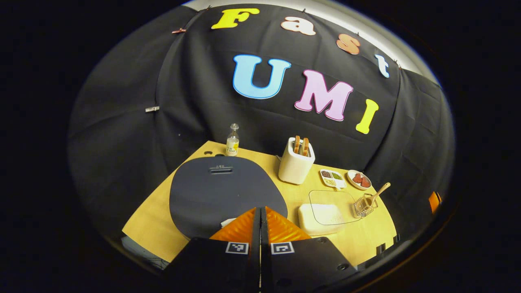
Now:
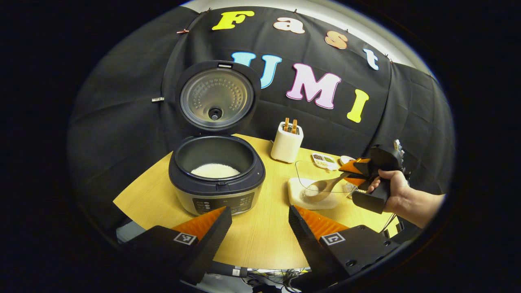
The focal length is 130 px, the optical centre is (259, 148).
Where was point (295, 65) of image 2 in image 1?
[305, 71]
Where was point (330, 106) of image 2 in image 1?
[340, 118]
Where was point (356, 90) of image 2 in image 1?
[367, 100]
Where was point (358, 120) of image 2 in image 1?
[366, 131]
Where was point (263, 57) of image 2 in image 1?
[270, 61]
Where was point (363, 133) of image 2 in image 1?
[370, 144]
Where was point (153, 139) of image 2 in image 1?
[150, 153]
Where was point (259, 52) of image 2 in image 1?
[266, 56]
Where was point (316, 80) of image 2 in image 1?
[328, 90]
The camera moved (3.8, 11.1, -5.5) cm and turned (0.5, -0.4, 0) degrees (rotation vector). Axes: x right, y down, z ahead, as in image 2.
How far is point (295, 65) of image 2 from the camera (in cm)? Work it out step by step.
Match in image 1: (305, 71)
Lens distortion: too large to triangulate
Estimated depth ≈ 64.5 cm
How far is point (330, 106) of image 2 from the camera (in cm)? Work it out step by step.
Match in image 1: (340, 118)
Lens distortion: too large to triangulate
Estimated depth ≈ 74.6 cm
